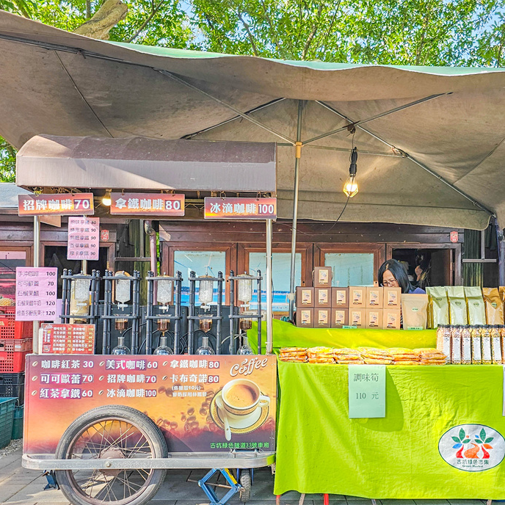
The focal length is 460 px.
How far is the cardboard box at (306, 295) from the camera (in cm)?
487.9
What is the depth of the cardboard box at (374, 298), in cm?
478.9
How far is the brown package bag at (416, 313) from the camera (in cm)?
480.9
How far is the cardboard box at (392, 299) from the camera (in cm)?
477.0
